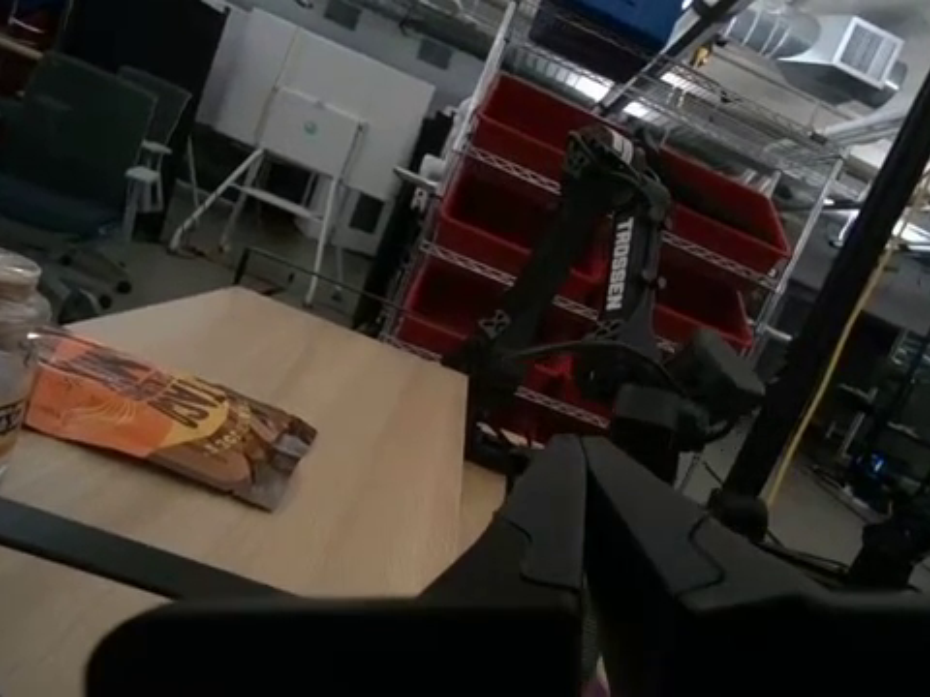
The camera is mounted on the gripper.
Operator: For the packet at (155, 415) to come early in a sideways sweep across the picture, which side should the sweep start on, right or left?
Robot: left
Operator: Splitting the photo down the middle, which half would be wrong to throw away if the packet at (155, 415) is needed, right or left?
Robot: left
